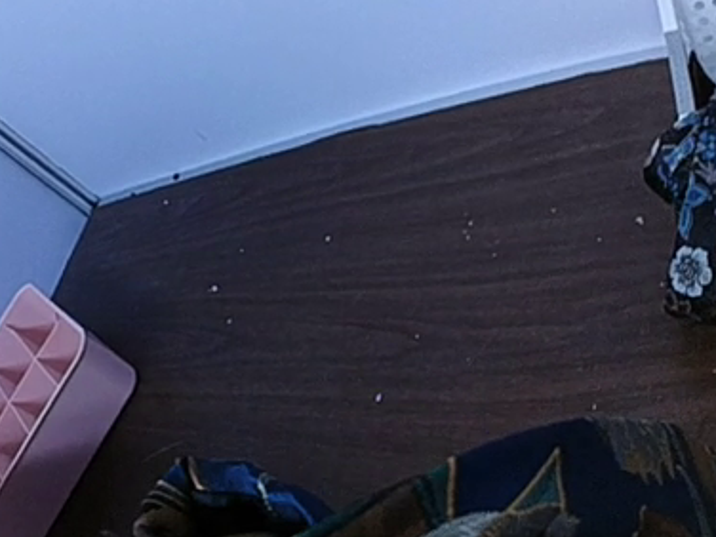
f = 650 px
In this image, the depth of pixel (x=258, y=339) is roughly 570 millimeters.
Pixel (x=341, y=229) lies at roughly 589 millimeters from the camera.
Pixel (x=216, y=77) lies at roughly 675 millimeters from the camera.
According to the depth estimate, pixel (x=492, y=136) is 545 millimeters from the camera.
